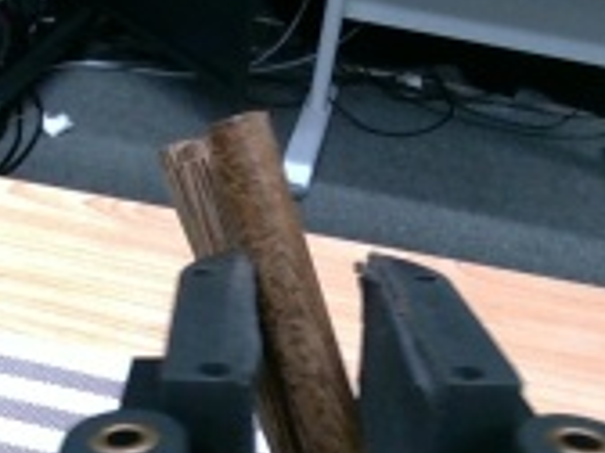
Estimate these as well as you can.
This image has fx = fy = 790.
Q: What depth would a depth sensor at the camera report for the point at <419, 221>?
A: 5.2 feet
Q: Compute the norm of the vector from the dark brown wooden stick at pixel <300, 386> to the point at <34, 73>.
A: 5.8 feet
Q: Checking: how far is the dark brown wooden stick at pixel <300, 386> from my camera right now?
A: 0.3 feet
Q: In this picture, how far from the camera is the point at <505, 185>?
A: 5.7 feet
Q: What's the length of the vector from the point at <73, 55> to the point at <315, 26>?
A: 2.0 feet
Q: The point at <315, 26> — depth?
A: 6.4 feet
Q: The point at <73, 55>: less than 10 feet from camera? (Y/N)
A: Y
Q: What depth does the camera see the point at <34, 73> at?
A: 5.6 feet
